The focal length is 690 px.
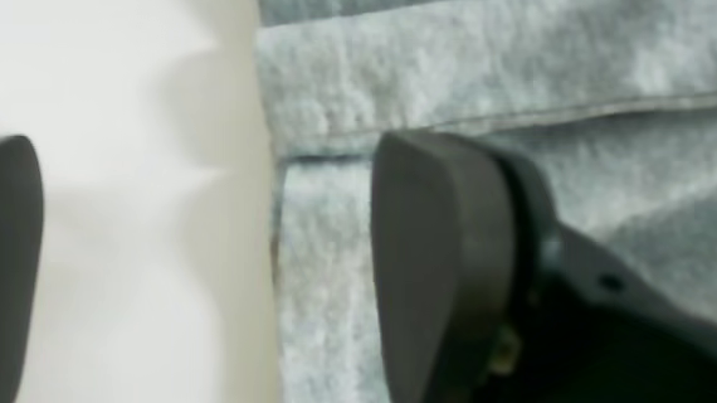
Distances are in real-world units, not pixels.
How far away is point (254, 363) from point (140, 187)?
0.064 meters

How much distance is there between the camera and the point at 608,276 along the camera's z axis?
8.3cm

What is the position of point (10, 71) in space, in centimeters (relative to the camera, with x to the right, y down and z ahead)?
(-11.2, -4.3, 20.5)

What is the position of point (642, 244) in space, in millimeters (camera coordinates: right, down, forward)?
(67, 11, 183)

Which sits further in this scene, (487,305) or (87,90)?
(87,90)

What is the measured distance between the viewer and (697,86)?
0.584 ft

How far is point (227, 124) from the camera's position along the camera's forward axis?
0.196m

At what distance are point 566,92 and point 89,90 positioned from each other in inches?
5.30

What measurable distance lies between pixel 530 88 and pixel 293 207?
6.7 centimetres

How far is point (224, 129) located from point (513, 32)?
0.265 ft

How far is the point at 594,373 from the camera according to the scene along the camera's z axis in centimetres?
7.9

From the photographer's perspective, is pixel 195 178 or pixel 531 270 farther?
pixel 195 178

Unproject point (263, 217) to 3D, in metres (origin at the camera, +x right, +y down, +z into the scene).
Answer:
(-0.028, 0.005, 0.197)

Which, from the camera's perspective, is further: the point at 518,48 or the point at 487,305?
the point at 518,48

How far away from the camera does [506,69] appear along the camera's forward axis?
0.184 meters

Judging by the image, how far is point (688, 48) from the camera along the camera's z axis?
178mm

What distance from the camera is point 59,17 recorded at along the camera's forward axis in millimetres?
201

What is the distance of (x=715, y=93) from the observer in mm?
178

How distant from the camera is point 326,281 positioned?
194 millimetres

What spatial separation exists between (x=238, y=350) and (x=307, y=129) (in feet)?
0.228

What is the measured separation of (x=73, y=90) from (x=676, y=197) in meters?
0.168
